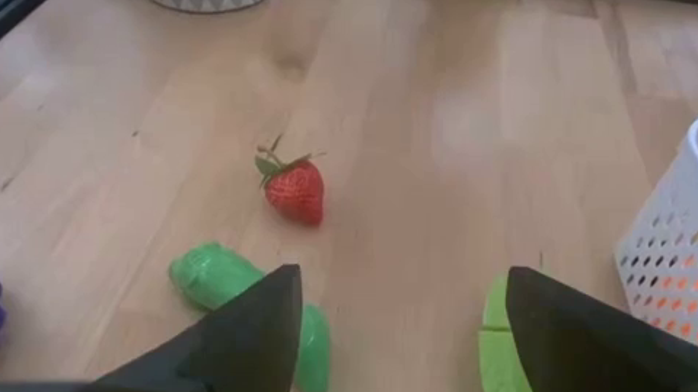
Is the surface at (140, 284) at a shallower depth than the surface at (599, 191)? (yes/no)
Yes

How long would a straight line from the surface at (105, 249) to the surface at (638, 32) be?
461 millimetres

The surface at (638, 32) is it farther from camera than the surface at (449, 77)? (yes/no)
Yes

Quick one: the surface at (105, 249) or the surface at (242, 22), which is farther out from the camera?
The surface at (242, 22)

